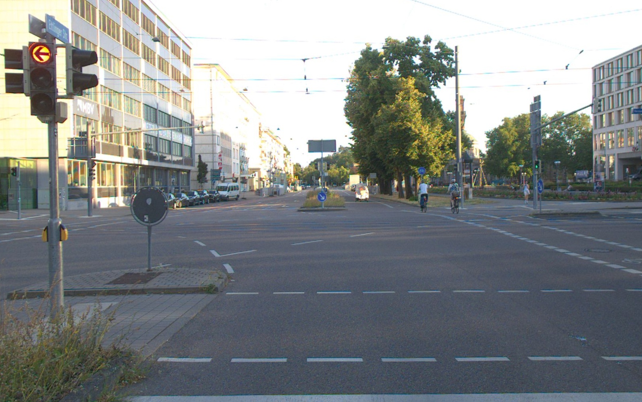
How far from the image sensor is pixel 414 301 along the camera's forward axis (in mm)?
9009

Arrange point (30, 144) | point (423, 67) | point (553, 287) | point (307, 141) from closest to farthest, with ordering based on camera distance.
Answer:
point (553, 287), point (307, 141), point (30, 144), point (423, 67)

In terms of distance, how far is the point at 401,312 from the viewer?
27.0 ft

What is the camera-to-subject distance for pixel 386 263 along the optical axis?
529 inches

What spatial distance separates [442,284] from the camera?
1055 cm

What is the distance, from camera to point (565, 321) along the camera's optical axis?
764cm

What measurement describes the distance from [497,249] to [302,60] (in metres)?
9.26

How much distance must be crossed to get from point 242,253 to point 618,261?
8413 millimetres

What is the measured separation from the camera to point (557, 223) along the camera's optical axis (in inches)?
880

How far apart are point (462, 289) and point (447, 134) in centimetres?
5182

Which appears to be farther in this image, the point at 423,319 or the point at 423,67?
the point at 423,67

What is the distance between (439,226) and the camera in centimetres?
2260

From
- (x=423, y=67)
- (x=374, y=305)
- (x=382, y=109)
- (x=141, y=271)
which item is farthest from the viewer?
(x=423, y=67)

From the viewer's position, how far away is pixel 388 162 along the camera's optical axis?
7434cm

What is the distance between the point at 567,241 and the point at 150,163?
64.7 meters

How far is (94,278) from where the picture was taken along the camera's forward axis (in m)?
11.0

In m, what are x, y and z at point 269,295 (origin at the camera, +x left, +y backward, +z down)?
(0.76, -9.62, 1.34)

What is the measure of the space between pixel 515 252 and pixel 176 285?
28.1 feet

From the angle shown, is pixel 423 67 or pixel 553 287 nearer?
pixel 553 287

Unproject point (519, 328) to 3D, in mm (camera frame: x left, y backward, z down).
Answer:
(-2271, -7346, 1386)

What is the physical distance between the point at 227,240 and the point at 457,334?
12.3 metres

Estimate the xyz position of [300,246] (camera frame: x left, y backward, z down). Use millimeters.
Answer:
(535, -16820, 1121)

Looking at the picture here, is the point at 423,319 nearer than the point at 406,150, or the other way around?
the point at 423,319
